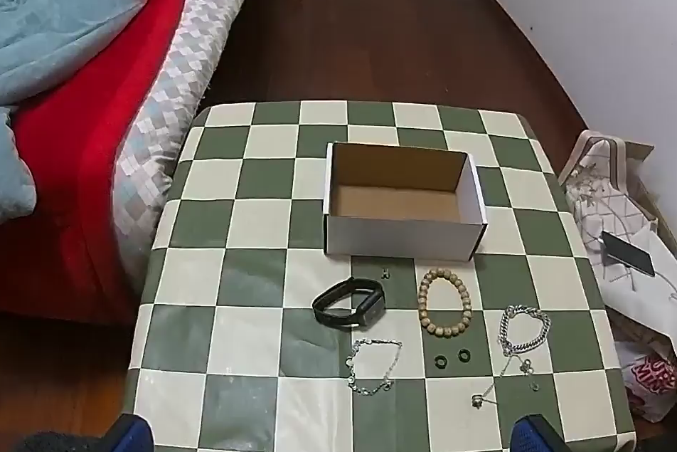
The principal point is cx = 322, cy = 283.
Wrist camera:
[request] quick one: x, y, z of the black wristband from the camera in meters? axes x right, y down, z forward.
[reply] (0.042, 0.020, 0.442)
